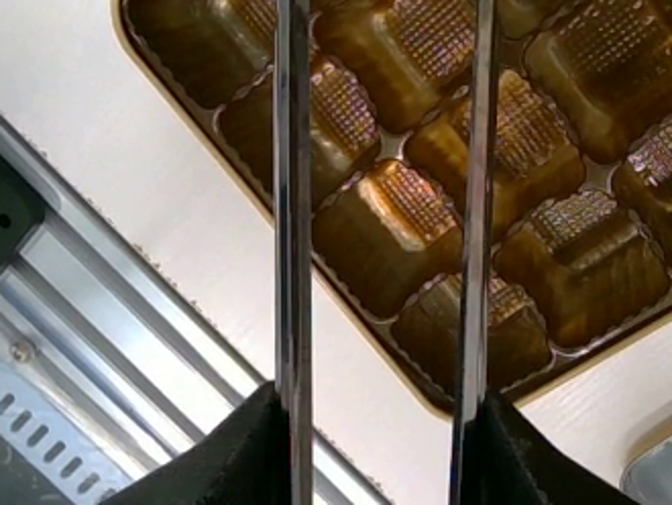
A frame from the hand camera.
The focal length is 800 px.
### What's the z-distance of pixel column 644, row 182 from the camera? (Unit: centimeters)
25.1cm.

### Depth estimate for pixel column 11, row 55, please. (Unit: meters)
0.327m.

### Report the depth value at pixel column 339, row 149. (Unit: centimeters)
25.7cm.

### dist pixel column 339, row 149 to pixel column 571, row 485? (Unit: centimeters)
17.6cm.

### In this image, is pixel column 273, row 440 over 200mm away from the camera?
No.

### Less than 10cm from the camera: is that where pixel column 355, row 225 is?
No.

